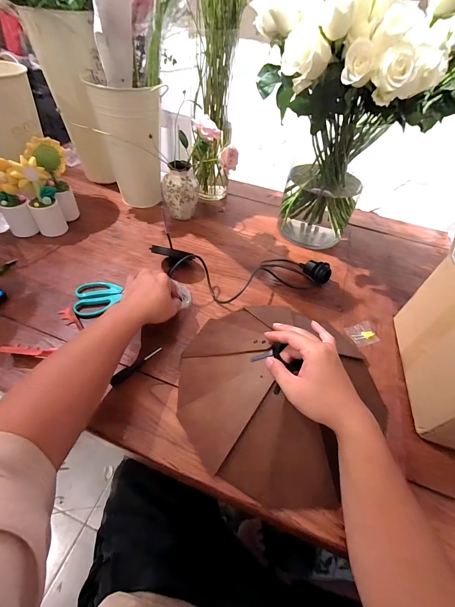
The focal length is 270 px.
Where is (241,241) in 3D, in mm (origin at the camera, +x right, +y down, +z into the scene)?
(40, -169, 728)

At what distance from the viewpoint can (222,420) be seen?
15.15 inches

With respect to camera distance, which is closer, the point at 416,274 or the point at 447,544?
the point at 447,544

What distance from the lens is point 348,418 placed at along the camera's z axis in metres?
0.302

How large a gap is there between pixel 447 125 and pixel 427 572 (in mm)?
1396

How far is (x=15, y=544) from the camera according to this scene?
206 mm

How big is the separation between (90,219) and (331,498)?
0.832 meters

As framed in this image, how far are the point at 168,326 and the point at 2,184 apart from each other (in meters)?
0.488

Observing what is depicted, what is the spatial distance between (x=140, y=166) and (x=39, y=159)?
24.9 centimetres

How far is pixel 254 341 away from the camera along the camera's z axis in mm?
423

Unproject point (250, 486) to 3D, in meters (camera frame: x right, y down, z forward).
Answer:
(0.031, 0.243, 0.355)

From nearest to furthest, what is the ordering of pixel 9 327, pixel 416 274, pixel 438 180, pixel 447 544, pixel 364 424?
pixel 364 424 < pixel 447 544 < pixel 9 327 < pixel 416 274 < pixel 438 180

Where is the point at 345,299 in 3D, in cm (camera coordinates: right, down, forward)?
(27.1, -1.0, 61.1)

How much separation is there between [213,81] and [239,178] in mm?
676

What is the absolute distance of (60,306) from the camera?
0.532 metres

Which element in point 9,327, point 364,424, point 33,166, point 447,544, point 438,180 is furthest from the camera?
point 438,180

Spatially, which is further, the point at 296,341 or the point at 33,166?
the point at 33,166

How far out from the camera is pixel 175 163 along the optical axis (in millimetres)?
706

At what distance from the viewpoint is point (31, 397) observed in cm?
27.6

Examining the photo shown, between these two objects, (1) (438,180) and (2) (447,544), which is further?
(1) (438,180)

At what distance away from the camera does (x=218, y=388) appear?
404 mm

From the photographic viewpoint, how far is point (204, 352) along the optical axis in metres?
0.460

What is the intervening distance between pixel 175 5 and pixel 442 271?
81.6 cm
